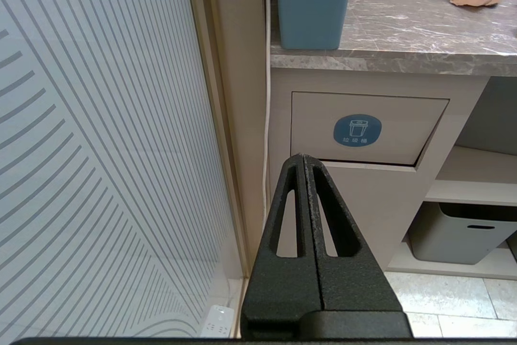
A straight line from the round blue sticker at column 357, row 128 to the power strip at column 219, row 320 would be 20.9 inches long.
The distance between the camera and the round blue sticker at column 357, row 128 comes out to 26.7 inches.
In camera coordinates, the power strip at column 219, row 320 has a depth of 28.1 inches.
